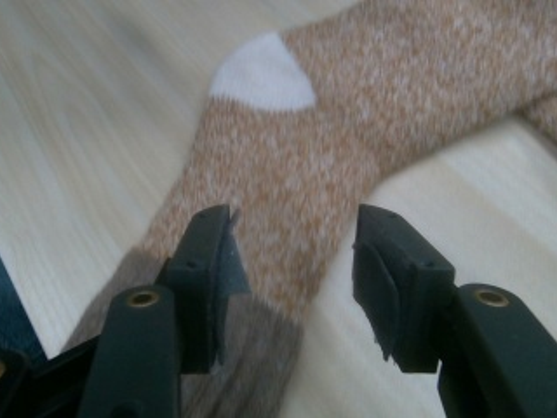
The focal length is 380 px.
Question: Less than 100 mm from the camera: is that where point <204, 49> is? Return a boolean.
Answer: False

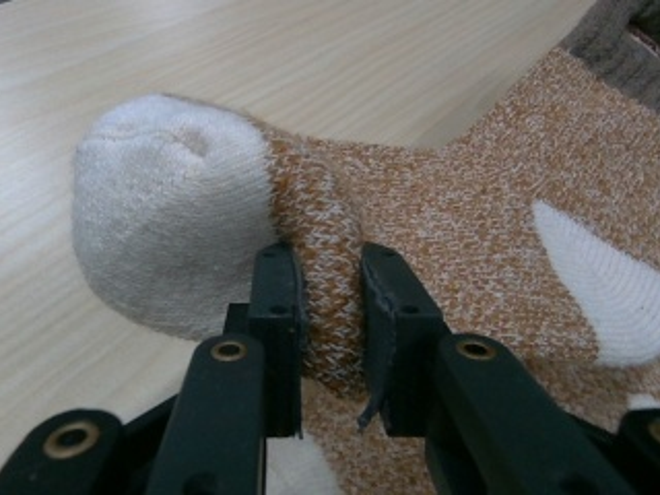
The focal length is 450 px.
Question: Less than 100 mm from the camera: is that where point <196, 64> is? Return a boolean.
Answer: False

